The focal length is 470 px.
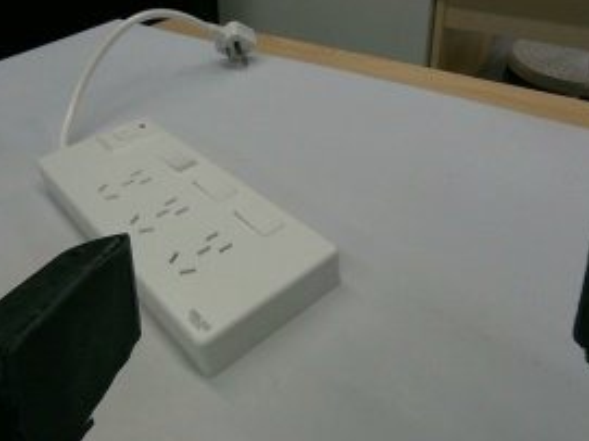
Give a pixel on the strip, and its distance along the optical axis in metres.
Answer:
[183, 229], 0.260 metres

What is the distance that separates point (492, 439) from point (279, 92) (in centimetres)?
34.6

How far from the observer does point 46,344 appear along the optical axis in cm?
6.6

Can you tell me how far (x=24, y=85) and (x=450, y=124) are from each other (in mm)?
429

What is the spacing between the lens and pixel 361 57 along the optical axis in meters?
0.552

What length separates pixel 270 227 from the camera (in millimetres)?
256

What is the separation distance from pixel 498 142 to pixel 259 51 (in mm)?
338

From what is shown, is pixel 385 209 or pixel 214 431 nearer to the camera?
pixel 214 431

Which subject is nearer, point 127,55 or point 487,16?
point 127,55

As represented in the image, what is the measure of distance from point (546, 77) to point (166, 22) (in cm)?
143.9

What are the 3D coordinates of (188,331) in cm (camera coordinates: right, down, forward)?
(-4.6, 4.8, 20.7)

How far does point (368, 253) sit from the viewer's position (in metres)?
0.271

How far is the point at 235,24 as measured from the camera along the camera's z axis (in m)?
0.476

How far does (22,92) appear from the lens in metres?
0.486

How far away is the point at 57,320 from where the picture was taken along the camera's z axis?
0.224 ft

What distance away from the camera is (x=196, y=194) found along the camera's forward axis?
11.16 inches

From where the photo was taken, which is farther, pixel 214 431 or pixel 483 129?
pixel 483 129

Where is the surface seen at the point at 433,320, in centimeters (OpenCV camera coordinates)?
(6.9, 4.9, 23.1)
